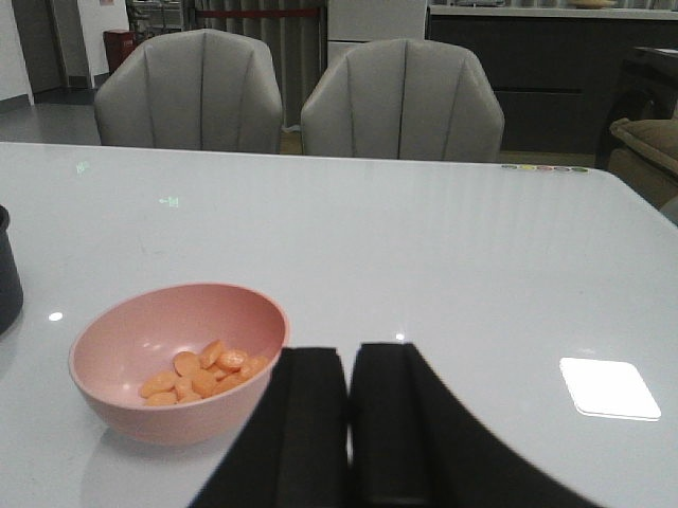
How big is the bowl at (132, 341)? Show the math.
True size ≈ 12.5 cm
Edges: (80, 393), (288, 334)
Apparent size = √((288 − 80)² + (393 − 334)²) = 216 px
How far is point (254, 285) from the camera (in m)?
0.509
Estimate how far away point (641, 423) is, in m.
0.352
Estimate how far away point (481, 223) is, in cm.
65.2
